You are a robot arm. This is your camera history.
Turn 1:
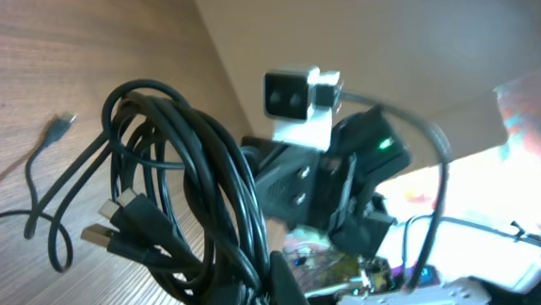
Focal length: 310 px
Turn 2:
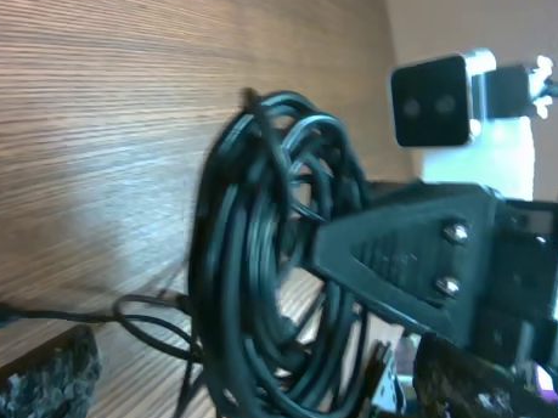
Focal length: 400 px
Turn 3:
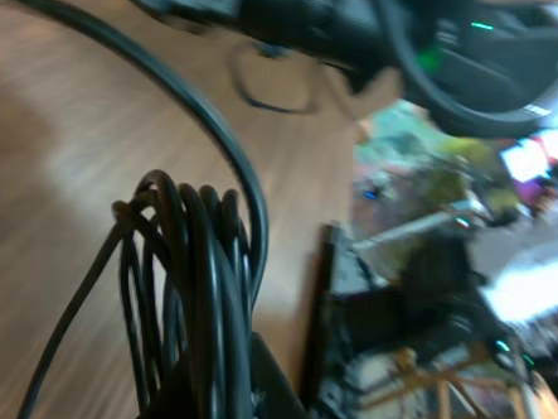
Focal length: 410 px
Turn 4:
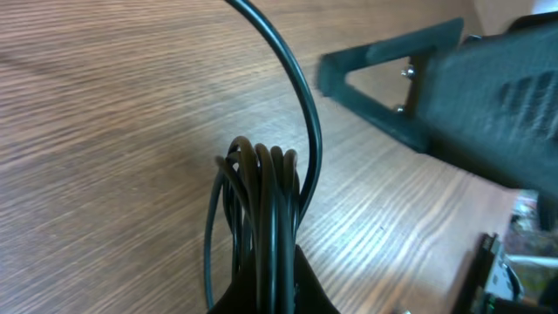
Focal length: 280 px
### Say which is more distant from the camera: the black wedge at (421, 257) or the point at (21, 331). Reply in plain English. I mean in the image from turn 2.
Measured from the camera, the farther of the black wedge at (421, 257) and the point at (21, 331) is the point at (21, 331).

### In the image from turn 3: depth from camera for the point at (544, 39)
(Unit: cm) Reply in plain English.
The picture puts the point at (544, 39) at a depth of 21.9 centimetres.

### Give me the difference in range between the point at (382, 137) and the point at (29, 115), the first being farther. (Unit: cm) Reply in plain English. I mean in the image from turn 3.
The depth of the point at (382, 137) exceeds that of the point at (29, 115) by 224.7 centimetres.

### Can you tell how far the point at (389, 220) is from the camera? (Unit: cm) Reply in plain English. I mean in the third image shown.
As far as I can tell, the point at (389, 220) is 251.9 centimetres from the camera.

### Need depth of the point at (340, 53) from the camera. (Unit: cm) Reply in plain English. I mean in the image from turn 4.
The estimated depth of the point at (340, 53) from the camera is 12.4 centimetres.

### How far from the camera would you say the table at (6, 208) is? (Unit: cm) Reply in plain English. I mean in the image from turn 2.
Along the camera's viewing axis, the table at (6, 208) is 17.2 centimetres out.

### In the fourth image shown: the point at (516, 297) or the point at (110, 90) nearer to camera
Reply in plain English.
Of the point at (516, 297) and the point at (110, 90), the lower depth value goes to the point at (110, 90).

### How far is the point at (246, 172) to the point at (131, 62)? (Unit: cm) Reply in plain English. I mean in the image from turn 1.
The point at (246, 172) and the point at (131, 62) are 46.4 centimetres apart.

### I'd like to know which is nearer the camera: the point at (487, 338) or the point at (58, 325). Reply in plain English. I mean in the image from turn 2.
Checking the point at (487, 338) against the point at (58, 325), the one with less depth is the point at (487, 338).

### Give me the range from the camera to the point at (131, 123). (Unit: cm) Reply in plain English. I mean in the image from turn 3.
Measured from the camera, the point at (131, 123) is 31.5 centimetres away.

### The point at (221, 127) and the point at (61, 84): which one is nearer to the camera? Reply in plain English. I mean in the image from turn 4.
In the depth comparison of the point at (221, 127) and the point at (61, 84), the closer one is the point at (61, 84).

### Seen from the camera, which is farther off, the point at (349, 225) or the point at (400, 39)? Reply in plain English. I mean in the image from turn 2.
Of the pair the point at (349, 225) and the point at (400, 39), the one farther out is the point at (400, 39).

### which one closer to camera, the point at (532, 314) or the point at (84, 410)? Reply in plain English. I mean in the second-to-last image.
Of the point at (532, 314) and the point at (84, 410), the lower depth value goes to the point at (84, 410).

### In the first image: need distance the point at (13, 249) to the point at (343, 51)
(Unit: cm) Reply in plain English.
The actual distance between the point at (13, 249) and the point at (343, 51) is close to 81.1 centimetres.

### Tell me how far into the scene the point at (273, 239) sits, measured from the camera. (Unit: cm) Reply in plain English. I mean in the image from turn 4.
Relative to the camera, the point at (273, 239) sits at a depth of 7.1 centimetres.

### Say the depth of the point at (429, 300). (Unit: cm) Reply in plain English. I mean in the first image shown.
The point at (429, 300) sits 40.9 centimetres from the camera.

